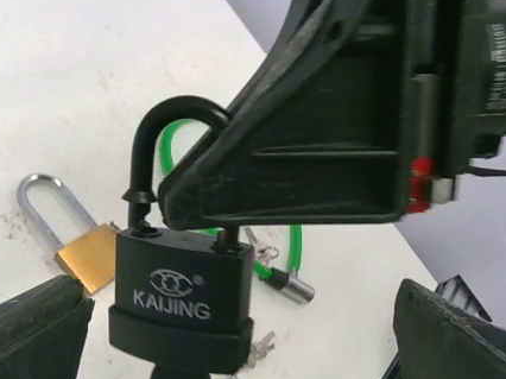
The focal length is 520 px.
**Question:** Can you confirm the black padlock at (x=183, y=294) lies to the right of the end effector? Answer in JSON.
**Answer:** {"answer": false}

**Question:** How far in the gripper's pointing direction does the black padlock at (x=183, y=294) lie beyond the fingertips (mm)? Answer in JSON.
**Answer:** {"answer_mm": 17}

